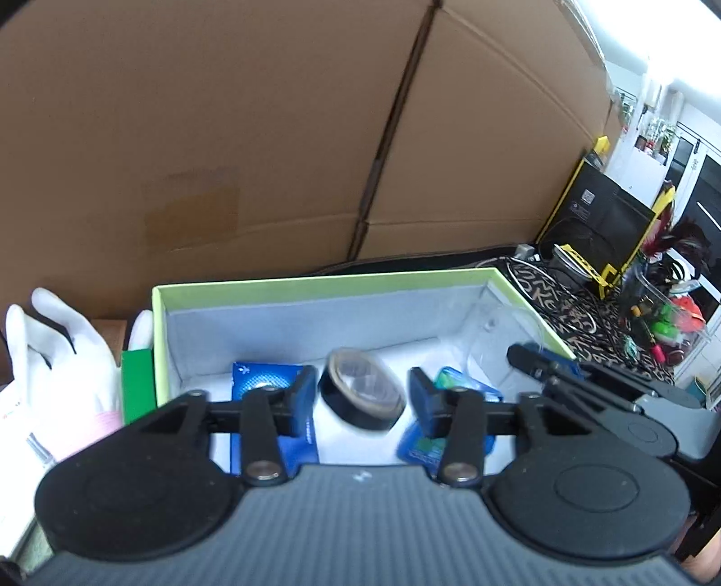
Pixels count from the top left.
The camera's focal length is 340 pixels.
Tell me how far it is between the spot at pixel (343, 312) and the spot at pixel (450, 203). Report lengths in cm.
Straight line: 23.1 cm.
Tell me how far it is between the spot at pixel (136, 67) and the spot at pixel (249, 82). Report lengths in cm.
Straight line: 7.6 cm.
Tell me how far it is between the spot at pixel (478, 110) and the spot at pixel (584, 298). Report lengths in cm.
Straight line: 45.1 cm.
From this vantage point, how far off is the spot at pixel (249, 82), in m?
That's 0.176 m.
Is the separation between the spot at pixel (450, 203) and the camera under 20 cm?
no
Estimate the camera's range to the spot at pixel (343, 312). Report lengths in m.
Approximately 0.248 m.
